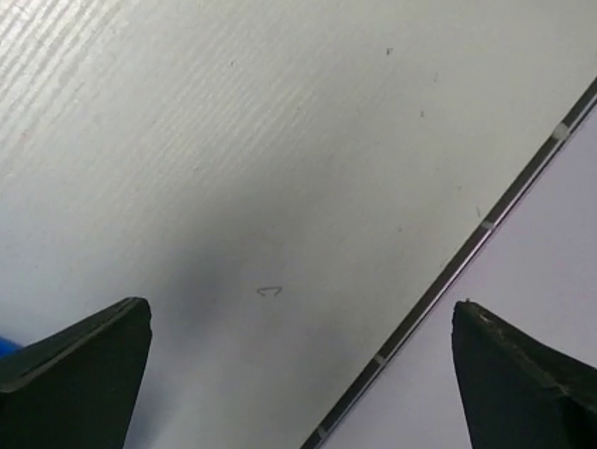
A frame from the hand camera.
The camera sees the point at (178,64) at a depth of 0.246 metres.
Along the camera's viewing axis, the point at (493,386) is 0.110 metres out.
Relative to the camera, the point at (281,415) sits at a depth of 0.298 metres.
Seen from the camera, the point at (244,268) lies at a depth of 0.274 metres.
